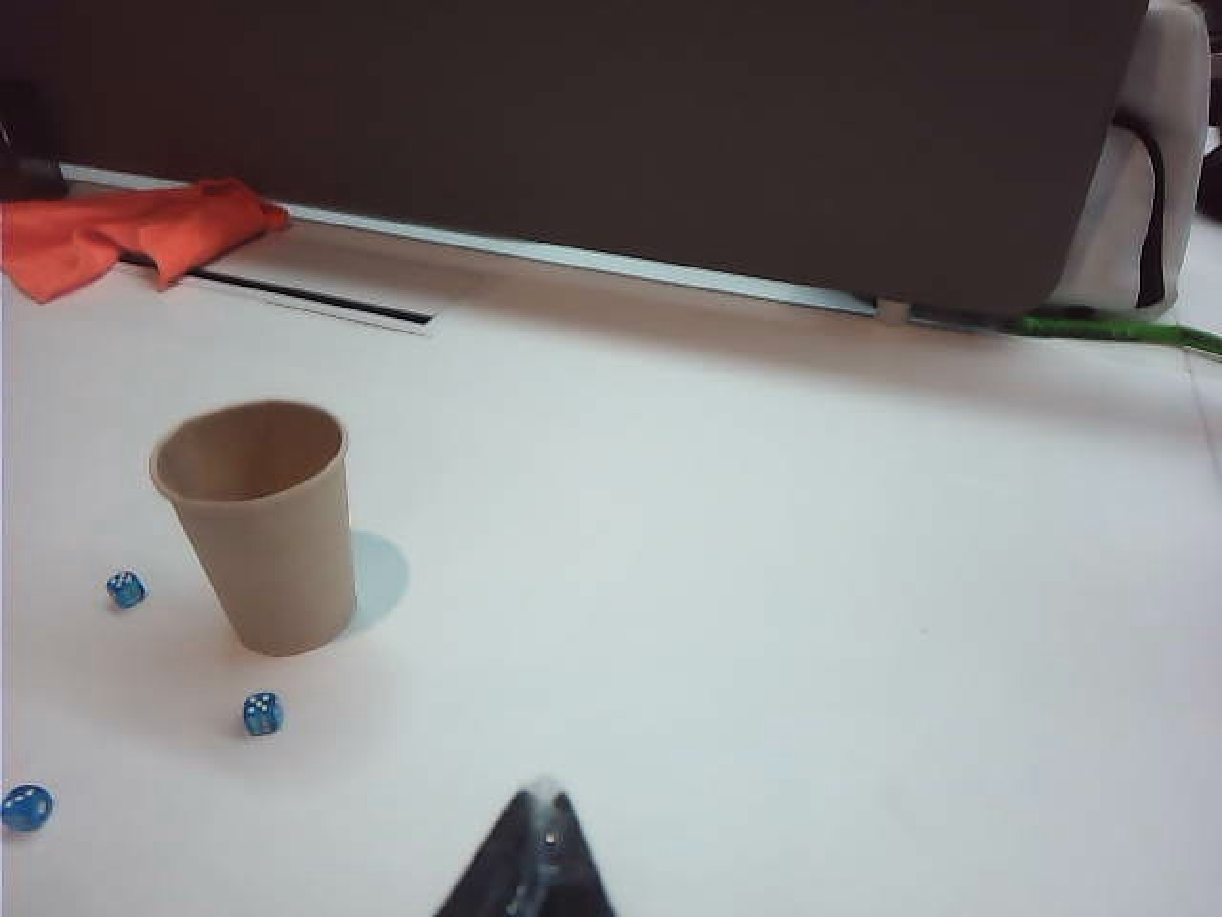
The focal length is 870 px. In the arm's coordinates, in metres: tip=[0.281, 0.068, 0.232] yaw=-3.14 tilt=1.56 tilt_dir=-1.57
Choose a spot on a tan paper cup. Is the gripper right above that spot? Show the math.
Tan paper cup: pixel (249, 472)
Going straight down, the gripper lands: below the picture
Error right in the picture ≈ -0.159 m
Error up in the picture ≈ 0.256 m
Picture right, in the arm's axes = (cos(yaw), sin(yaw)) = (cos(-3.14), sin(-3.14)) = (-1.000, -0.002)
Picture up, in the arm's axes = (-sin(yaw), cos(yaw)) = (0.002, -1.000)
Move = error right × picture right + error up × picture up = -0.159 × (-1.000, -0.002) + 0.256 × (0.002, -1.000) = (0.160, -0.256) m
New position = tip + move = (0.281, 0.068) + (0.160, -0.256) = (0.441, -0.188) m
Length of the move = √(0.160² + (-0.256)²) = 0.302 m
Lined up (within 0.02 m)? 0.302 ≥ 0.02, so no
